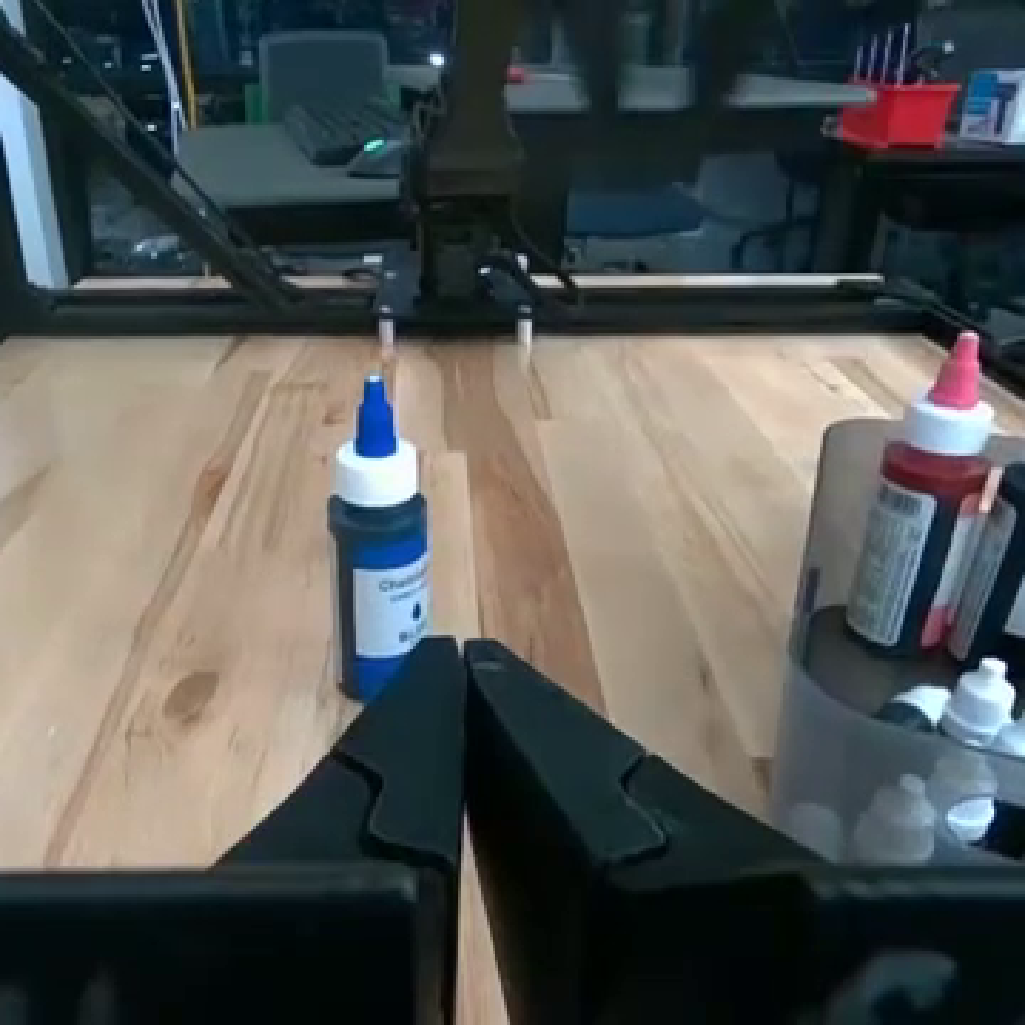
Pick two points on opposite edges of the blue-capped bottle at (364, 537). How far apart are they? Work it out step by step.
Actual span ~ 3.1 cm
Edge pixels: (333, 540), (424, 534)
Span in the image = sqrt((424 - 333)**2 + (540 - 534)**2) = 91 px
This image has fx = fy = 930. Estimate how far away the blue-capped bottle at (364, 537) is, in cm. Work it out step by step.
Distance from the camera = focal length * actual span / span in the image = 930 * 3.1 / 91 = 31.7 cm
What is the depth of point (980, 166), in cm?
212.8
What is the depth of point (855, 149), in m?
2.21
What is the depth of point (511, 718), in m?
0.08
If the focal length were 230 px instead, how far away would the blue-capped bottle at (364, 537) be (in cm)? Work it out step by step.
Distance from the camera = focal length * actual span / span in the image = 230 * 3.1 / 91 = 7.8 cm
